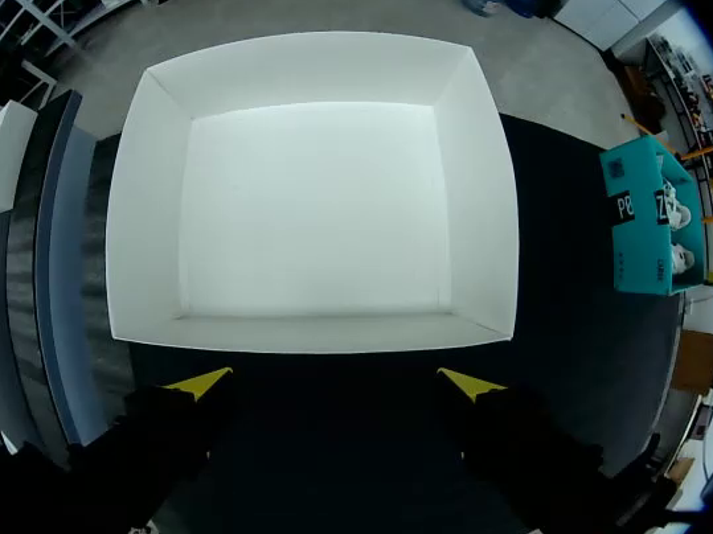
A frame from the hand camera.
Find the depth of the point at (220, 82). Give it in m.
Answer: 0.265
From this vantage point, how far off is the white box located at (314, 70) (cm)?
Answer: 27.5
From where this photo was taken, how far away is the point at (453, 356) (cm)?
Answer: 35.9
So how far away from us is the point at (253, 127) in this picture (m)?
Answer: 0.337
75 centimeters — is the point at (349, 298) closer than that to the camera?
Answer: yes
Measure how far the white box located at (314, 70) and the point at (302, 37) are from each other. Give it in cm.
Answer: 6.0
